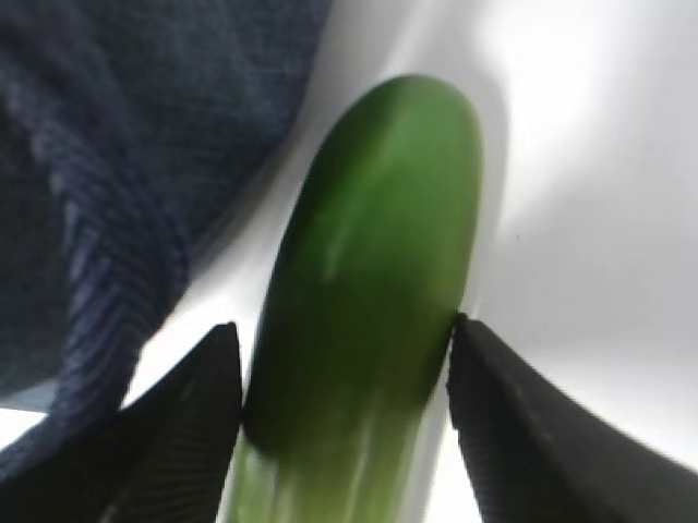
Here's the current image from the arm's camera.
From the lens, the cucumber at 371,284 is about 0.112 m away.
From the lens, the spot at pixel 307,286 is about 0.115 m away.
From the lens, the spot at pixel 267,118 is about 0.136 m away.
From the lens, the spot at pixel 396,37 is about 0.138 m away.
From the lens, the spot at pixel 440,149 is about 0.117 m away.
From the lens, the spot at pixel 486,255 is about 0.131 m away.
